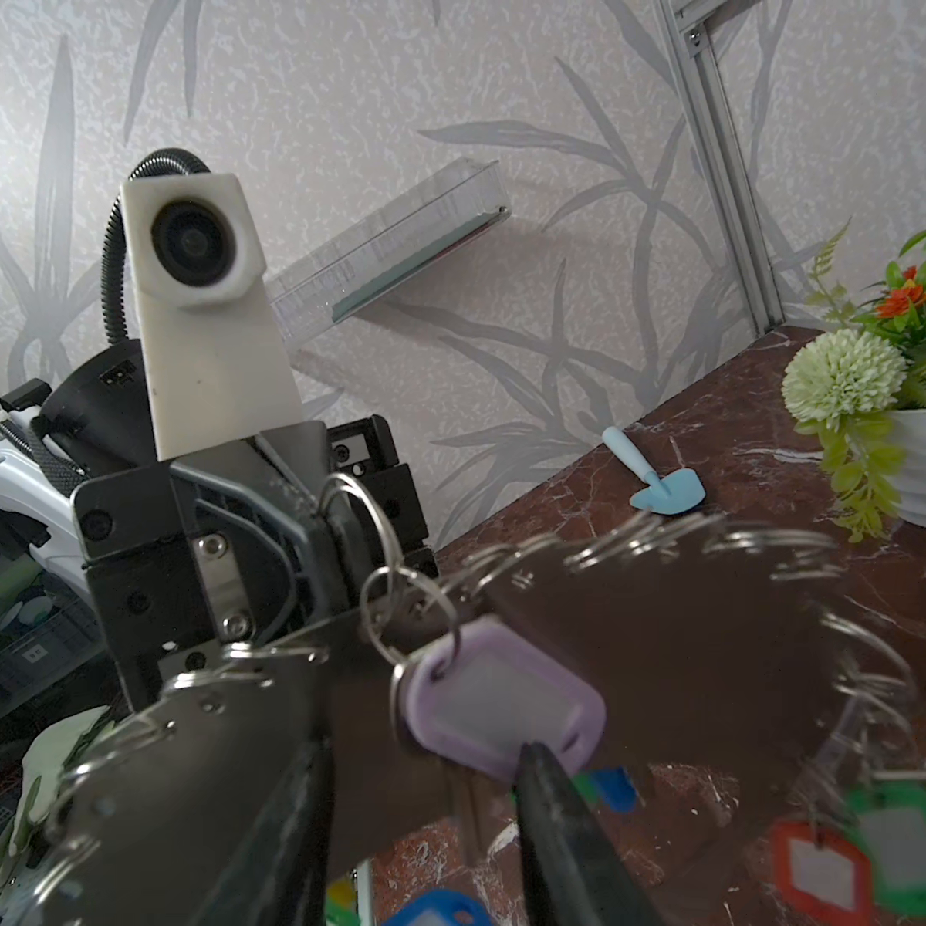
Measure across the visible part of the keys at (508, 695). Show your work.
Actual size ≈ 2.2 cm
Opposite edges: (461, 763), (540, 650)
Apparent size = √((540 - 461)² + (763 - 650)²) = 138 px
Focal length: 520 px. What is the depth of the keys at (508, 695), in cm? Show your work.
Depth = focal length · actual size / apparent size = 520 · 2.2 / 138 = 8.3 cm
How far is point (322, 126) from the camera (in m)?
0.63
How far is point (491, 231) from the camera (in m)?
0.70
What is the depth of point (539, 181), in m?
0.69
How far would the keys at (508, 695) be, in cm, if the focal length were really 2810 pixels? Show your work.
Depth = focal length · actual size / apparent size = 2810 · 2.2 / 138 = 44.8 cm
